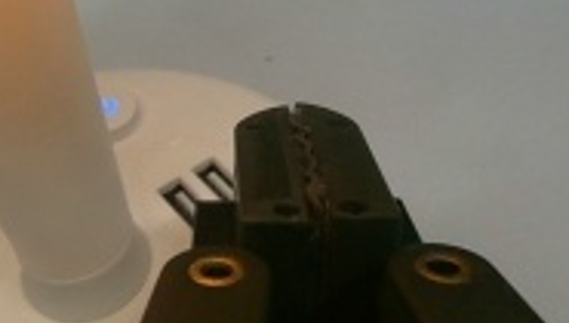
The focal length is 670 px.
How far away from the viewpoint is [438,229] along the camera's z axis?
0.549 ft

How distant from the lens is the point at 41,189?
0.313 feet

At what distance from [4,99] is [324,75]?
13.4cm

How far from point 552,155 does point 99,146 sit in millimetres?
129

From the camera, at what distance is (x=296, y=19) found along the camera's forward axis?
22.3cm

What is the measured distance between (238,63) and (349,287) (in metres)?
0.141

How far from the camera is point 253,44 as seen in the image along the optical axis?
21.5 centimetres

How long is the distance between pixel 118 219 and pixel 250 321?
55 millimetres

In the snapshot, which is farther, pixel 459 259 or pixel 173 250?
pixel 173 250

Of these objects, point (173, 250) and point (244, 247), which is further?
point (173, 250)

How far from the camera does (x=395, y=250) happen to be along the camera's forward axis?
77 millimetres

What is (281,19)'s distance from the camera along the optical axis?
8.80 inches

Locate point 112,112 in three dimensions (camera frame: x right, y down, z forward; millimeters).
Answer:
(-40, -11, 150)

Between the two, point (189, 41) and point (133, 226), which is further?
point (189, 41)

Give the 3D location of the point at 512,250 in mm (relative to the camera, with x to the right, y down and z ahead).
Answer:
(53, 21, 164)

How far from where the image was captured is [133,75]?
16.1cm

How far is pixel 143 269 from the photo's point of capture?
0.402 ft
